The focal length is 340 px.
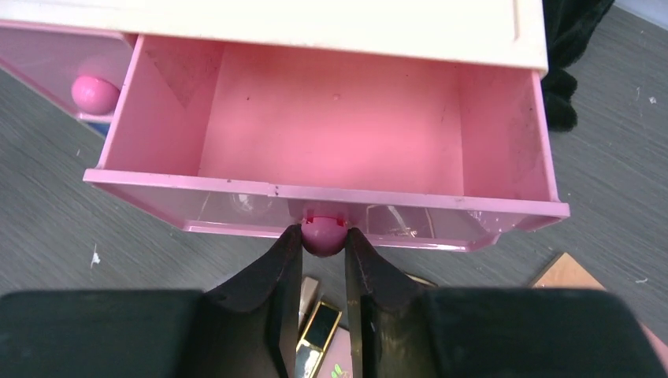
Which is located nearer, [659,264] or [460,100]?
[460,100]

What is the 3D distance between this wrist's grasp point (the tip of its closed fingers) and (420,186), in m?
0.061

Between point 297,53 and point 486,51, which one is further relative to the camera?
point 297,53

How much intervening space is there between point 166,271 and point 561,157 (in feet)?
1.403

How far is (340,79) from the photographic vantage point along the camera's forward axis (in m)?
0.197

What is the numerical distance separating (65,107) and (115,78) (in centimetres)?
5.2

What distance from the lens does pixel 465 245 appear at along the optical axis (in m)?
0.160

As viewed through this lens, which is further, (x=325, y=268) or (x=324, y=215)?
(x=325, y=268)

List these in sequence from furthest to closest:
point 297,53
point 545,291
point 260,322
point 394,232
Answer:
point 297,53
point 394,232
point 260,322
point 545,291

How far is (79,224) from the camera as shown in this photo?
0.345 m

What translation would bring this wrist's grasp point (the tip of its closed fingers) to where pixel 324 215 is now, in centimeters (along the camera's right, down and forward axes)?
(0.1, -1.0, -2.0)

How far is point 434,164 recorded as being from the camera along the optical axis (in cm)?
18.0

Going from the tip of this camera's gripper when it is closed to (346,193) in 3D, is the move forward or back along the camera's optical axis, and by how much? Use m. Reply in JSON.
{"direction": "back", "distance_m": 0.041}

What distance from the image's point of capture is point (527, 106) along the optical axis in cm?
12.1

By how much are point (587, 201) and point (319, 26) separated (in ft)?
1.184

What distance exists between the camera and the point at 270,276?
90mm

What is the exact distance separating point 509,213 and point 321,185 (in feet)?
0.310

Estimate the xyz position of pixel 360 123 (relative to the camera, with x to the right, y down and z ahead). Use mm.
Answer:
(17, -39, 188)

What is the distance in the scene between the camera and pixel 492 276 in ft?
1.082

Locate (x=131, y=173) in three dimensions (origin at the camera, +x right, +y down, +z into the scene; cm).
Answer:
(-6.2, -0.6, 10.7)

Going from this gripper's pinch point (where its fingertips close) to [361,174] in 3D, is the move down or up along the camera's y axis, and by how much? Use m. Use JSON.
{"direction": "up", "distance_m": 0.028}

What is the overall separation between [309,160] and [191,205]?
0.072m

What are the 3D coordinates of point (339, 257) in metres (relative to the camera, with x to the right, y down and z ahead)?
(0.010, 0.063, 0.335)

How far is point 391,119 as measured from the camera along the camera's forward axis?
0.617 feet

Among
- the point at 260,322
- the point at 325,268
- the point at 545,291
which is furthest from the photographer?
the point at 325,268

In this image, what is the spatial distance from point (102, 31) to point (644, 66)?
53.8 cm

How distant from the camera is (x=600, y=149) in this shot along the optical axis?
0.368 meters
